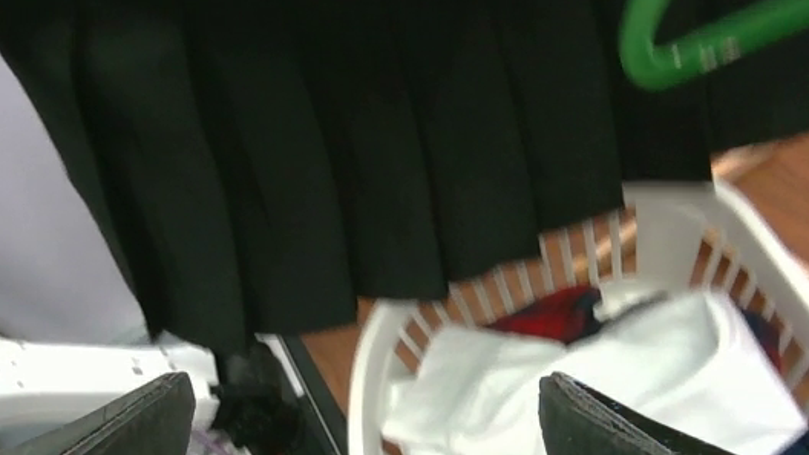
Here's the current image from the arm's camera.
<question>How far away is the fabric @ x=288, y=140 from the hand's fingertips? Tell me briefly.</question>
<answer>229 millimeters, roughly.</answer>
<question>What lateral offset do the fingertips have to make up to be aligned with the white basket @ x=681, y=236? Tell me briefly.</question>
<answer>263 millimeters to the right, roughly.</answer>
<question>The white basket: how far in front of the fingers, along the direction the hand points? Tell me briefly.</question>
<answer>287 millimeters or so.</answer>
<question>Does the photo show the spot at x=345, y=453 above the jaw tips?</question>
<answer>No.</answer>
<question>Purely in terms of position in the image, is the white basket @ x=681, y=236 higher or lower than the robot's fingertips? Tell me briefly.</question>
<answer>The white basket @ x=681, y=236 is higher in the image.</answer>
